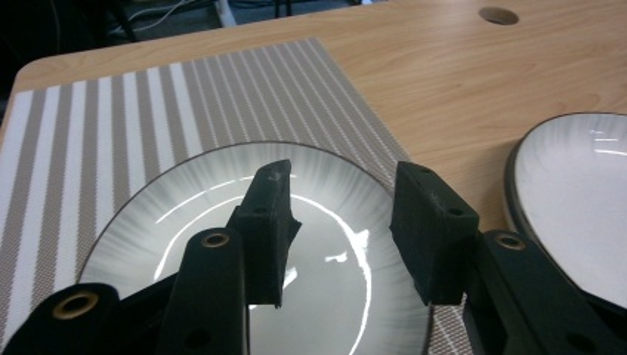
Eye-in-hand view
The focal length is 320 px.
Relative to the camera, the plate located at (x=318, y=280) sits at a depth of nineteen centimetres.
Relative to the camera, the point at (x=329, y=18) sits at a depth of forty centimetres.
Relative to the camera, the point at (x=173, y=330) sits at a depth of five centimetres.
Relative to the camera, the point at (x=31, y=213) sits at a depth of twenty-two centimetres.
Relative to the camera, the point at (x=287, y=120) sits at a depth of twenty-eight centimetres.
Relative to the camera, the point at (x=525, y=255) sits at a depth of six centimetres.
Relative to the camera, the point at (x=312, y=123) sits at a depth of twenty-eight centimetres.
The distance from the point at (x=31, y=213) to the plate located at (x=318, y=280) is twenty centimetres.
